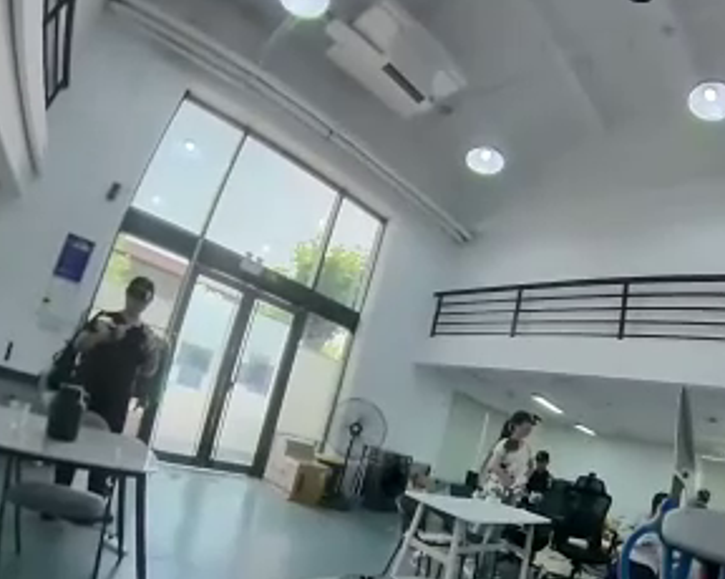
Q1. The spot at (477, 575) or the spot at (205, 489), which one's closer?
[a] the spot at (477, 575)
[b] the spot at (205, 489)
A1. [a] the spot at (477, 575)

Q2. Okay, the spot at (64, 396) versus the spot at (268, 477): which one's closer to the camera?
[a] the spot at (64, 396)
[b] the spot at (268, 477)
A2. [a] the spot at (64, 396)

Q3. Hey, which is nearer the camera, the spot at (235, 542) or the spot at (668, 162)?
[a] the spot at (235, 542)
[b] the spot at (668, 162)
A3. [a] the spot at (235, 542)

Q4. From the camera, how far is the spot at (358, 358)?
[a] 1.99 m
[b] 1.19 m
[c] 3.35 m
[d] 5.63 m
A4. [d] 5.63 m

